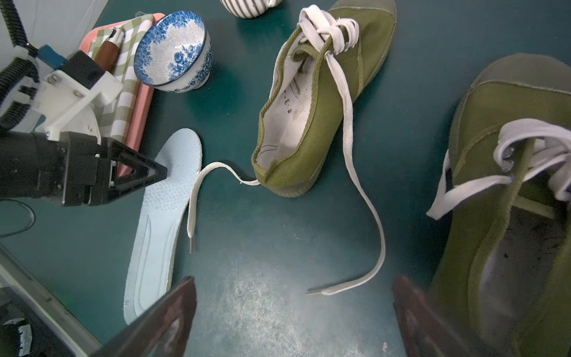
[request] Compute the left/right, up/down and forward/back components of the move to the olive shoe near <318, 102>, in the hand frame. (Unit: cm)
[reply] 2.8 to the right / 6.0 up / 14.7 forward
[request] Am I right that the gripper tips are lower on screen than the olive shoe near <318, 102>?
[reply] yes
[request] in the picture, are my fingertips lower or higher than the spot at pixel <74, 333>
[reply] higher
